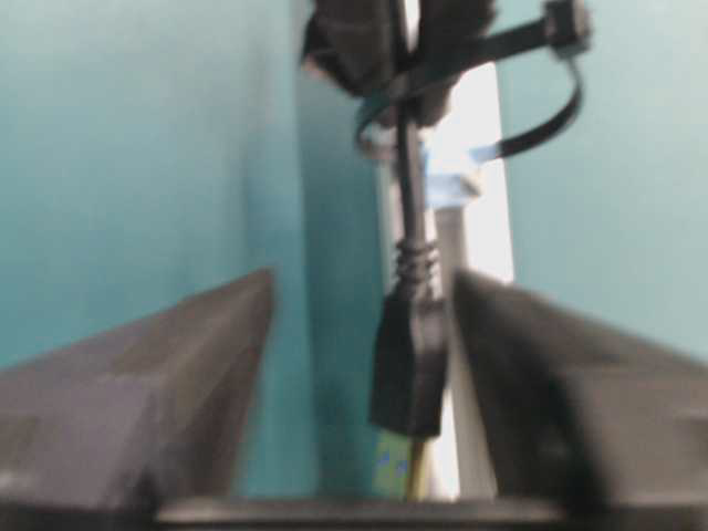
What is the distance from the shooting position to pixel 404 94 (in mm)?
147

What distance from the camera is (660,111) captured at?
20.8cm

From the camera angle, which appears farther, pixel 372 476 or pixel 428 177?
pixel 372 476

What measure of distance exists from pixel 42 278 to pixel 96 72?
6.2 cm

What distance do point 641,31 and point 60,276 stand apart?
0.609 feet

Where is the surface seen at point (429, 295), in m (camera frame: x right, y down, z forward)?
(0.020, 0.008, 0.159)

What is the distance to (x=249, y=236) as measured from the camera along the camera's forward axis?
201 millimetres

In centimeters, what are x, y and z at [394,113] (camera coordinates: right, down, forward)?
(1.2, -3.3, 15.8)

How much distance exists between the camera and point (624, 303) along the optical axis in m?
0.202

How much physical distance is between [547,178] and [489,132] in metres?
0.043

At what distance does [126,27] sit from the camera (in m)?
0.209

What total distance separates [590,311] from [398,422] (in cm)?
8.0

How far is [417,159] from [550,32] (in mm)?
58

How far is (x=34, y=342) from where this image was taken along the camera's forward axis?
19.6 cm

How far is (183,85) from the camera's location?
0.680ft

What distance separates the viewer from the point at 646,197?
20.6cm

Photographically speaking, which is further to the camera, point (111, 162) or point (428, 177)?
point (111, 162)

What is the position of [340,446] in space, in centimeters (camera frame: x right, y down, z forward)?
(-0.1, 5.1, 19.3)

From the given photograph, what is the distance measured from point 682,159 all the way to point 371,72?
109mm

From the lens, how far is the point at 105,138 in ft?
0.671

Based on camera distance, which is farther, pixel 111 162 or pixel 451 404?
pixel 111 162
